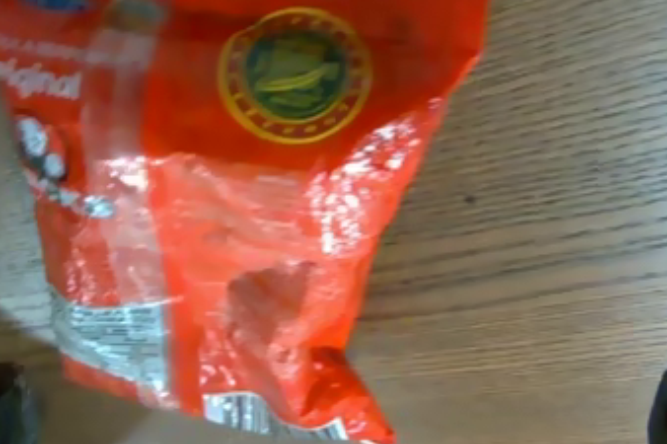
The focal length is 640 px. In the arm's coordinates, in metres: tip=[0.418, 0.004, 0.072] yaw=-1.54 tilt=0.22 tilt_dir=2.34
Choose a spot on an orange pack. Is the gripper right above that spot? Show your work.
Orange pack: at (233, 18)
Going straight down, the gripper lands at: (377, 210)
Error right in the image ≈ -0.031 m
Error up in the image ≈ 0.036 m
Image right, in the arm's axes = (cos(yaw), sin(yaw)) = (cos(-1.54), sin(-1.54)) = (0.031, -1.000)
Image up, in the arm's axes = (-sin(yaw), cos(yaw)) = (1.000, 0.031)
Move = error right × image right + error up × image up = -0.031 × (0.031, -1.000) + 0.036 × (1.000, 0.031) = (0.035, 0.032) m
Target = tip + move = (0.418, 0.004) + (0.035, 0.032) = (0.453, 0.036) m
Distance to move = √(0.035² + 0.032²) = 0.047 m
Lined up (within 0.02 m)? 0.047 ≥ 0.02, so no
